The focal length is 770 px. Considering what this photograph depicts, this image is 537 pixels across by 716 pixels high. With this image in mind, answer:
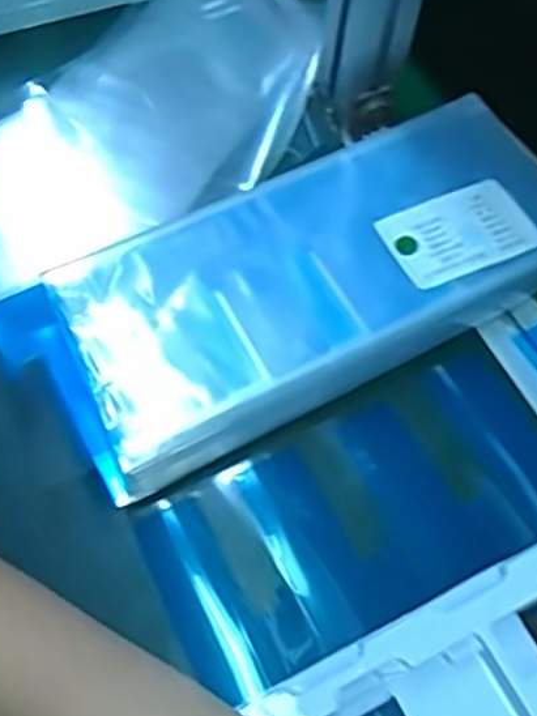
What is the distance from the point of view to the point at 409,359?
446mm

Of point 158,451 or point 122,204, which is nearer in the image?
point 158,451

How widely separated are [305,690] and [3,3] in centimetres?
50.2

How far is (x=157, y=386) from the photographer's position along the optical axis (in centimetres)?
39.7

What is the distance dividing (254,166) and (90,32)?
7.70 inches

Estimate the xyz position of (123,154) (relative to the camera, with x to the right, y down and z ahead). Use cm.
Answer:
(-9.9, -13.9, 50.7)

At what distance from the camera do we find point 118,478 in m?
0.390

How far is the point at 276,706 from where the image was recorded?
33.3 centimetres

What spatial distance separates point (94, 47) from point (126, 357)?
0.932ft

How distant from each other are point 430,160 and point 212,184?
0.138 metres

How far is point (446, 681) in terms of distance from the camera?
348 millimetres

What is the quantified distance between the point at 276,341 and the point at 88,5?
347mm

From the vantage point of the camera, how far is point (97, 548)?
0.398 meters

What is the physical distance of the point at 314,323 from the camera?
0.417m

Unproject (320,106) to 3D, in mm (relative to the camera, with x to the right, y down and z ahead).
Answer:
(35, -174, 520)

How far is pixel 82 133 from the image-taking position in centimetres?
50.5

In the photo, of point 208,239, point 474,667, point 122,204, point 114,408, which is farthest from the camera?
point 122,204

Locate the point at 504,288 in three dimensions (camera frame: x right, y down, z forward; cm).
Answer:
(12.9, -4.2, 44.6)

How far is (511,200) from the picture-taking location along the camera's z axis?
1.490 ft

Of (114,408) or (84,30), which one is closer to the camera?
(114,408)

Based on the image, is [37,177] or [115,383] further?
[37,177]

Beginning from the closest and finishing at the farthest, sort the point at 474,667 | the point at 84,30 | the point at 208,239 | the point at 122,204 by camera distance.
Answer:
1. the point at 474,667
2. the point at 208,239
3. the point at 122,204
4. the point at 84,30

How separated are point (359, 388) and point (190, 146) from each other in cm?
20.2
